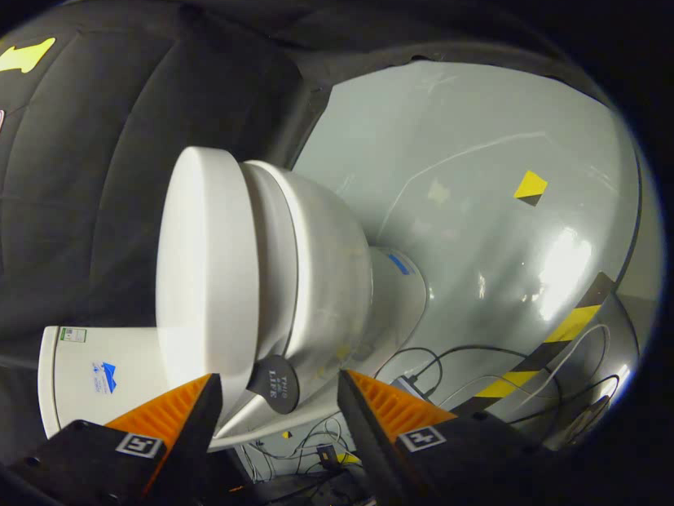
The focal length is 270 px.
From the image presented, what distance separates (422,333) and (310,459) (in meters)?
0.582

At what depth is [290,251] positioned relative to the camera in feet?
0.612

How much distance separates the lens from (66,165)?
1.321 feet

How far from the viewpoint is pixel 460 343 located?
1.456ft

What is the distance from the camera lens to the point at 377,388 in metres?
0.121

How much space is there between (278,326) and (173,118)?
29.55 inches

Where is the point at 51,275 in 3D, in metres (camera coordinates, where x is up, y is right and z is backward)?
(-0.070, -0.926, -0.495)

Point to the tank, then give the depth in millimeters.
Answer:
[92,374], 266 millimeters

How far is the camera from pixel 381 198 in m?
0.610

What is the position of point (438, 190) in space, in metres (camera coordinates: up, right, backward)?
(0.144, 0.213, -0.507)

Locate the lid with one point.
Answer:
(202,276)

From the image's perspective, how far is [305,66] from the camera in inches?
28.16

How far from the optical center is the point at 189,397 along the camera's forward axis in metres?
0.096

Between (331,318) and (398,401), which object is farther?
(331,318)

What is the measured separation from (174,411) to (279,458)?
37.73 inches

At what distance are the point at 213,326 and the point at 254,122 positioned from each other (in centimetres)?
80.8

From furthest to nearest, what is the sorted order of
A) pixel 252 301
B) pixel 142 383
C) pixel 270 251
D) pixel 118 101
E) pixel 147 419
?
pixel 118 101 → pixel 142 383 → pixel 270 251 → pixel 252 301 → pixel 147 419

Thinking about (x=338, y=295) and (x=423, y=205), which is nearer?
(x=338, y=295)

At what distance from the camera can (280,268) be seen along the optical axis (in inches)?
7.12
